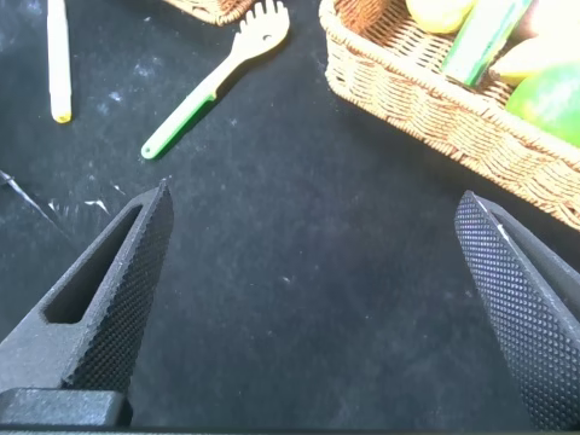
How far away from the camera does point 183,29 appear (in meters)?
0.375

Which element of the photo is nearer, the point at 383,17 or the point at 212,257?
the point at 212,257

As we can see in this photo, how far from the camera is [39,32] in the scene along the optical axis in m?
0.406

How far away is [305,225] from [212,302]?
0.088 metres

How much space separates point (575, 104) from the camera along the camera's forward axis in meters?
0.224

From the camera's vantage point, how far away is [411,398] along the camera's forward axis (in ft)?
0.792

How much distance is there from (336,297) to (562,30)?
0.239m

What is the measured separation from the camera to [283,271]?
0.282 meters

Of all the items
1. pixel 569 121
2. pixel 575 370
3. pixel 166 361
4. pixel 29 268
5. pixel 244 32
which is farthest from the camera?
pixel 244 32

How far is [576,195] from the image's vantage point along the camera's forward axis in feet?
0.770

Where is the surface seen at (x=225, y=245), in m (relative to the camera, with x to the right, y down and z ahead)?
(-0.049, 0.021, 0.295)

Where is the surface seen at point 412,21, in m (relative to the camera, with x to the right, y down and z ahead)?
(0.103, -0.164, 0.329)

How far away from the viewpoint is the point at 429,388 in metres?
0.241

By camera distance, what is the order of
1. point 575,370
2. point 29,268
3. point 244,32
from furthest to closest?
point 244,32 > point 29,268 > point 575,370

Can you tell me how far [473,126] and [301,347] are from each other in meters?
0.180

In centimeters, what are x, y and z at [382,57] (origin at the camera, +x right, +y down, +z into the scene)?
(5.8, -10.1, 24.8)

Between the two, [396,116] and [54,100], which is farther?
[54,100]

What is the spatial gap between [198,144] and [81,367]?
277 mm

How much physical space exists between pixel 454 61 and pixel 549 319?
0.250 meters

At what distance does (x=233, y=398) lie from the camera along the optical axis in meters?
0.259

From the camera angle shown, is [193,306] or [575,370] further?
[193,306]

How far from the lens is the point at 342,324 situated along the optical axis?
0.263 m

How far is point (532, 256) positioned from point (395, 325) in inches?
6.64
